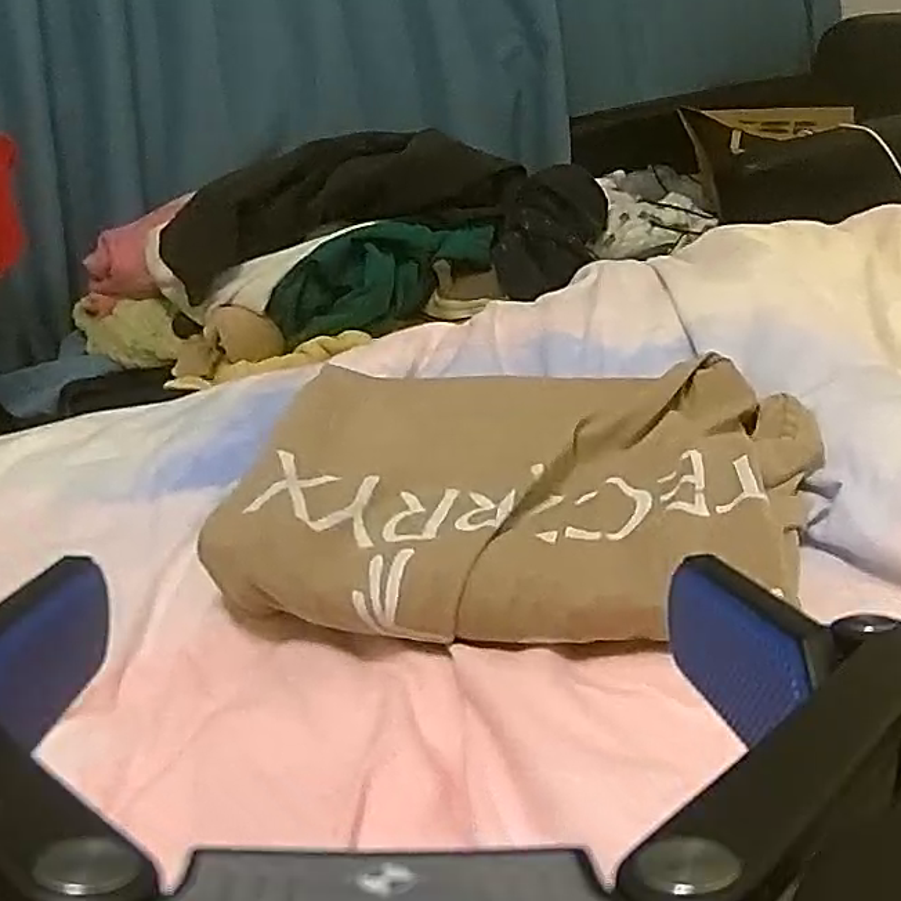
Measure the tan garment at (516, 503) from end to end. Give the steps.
True span ≈ 25.8 cm
Edge pixels: (217, 511), (795, 496)
Apparent span = √((795 - 217)² + (511 - 496)²) = 578 px
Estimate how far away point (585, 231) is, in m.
1.318
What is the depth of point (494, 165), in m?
1.343
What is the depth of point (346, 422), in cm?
48.6
